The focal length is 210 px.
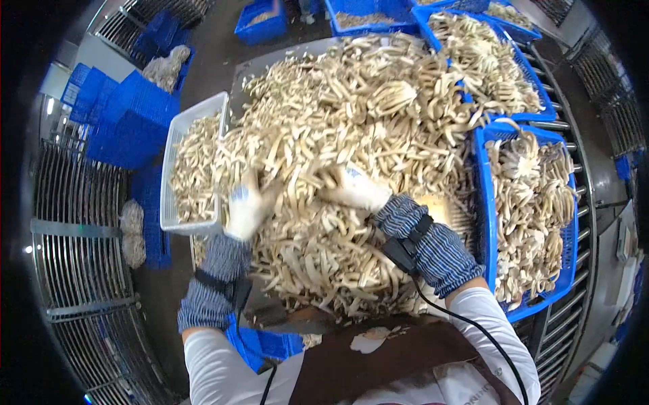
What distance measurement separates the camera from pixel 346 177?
1.320ft

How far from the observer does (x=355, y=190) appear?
394 millimetres

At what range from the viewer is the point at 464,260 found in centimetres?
30.3

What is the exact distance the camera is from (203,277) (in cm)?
31.1

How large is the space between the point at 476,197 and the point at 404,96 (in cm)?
38.8

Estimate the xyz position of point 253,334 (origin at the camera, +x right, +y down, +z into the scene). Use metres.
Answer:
(-0.504, 0.811, 1.004)

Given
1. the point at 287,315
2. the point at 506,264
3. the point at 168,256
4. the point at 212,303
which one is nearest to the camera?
the point at 212,303

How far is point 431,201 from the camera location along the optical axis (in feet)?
1.945

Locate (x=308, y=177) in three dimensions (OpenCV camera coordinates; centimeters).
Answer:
(-6.8, -6.0, 49.4)

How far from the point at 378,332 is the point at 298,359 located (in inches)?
7.19

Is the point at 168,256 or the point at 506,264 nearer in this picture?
the point at 506,264

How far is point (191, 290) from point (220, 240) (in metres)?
0.119

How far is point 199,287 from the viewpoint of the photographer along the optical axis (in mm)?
297

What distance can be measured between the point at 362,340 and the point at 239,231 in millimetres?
316

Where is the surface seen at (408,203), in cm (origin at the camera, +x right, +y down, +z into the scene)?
(13.3, 0.3, 36.6)

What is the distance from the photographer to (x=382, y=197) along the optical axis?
386 millimetres

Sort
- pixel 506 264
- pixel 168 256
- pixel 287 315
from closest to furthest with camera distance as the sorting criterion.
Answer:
pixel 506 264, pixel 287 315, pixel 168 256

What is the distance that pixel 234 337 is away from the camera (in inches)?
34.05

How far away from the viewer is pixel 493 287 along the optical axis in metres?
0.378

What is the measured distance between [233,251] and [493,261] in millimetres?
584

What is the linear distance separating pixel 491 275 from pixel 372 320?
38.1cm

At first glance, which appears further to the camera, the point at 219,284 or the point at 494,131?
the point at 494,131
